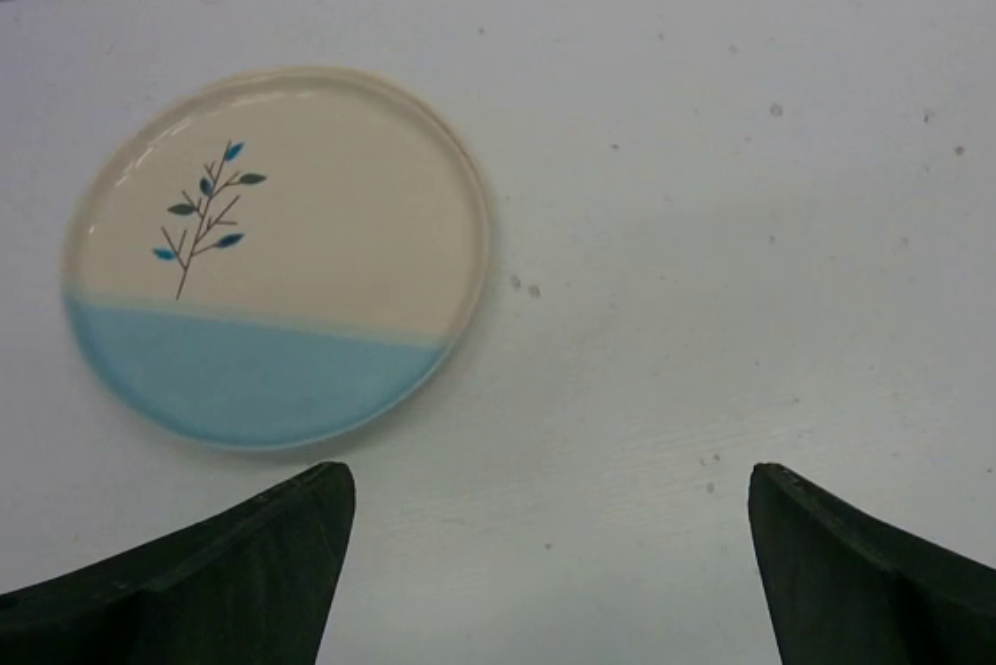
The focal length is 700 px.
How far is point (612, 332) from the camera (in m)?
0.362
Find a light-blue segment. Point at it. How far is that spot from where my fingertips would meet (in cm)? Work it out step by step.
Where the fingertips would meet: at (547, 480), depth ≈ 14.9 cm
Light-blue segment: at (259, 377), depth ≈ 34.0 cm
Ahead = object depth - fingertip depth = 34.0 - 14.9 = 19.1 cm
Right of the fingertips ≈ -14.9 cm
Down from the fingertips ≈ -2.9 cm
Straight-line distance = √(ahead² + right² + down²) = √(19.1² + (-14.9)² + (-2.9)²) = 24.4 cm
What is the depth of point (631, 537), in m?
0.338
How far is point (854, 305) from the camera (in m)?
0.370
